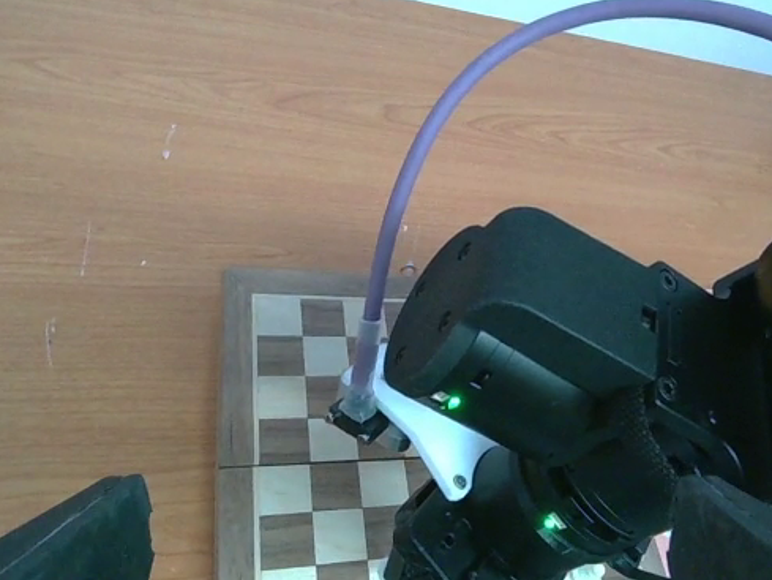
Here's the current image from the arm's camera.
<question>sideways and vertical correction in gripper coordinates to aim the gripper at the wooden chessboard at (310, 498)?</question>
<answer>Move 6.1 centimetres to the left and 19.5 centimetres down.</answer>
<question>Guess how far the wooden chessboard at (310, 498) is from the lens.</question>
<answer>36.9 centimetres from the camera.</answer>
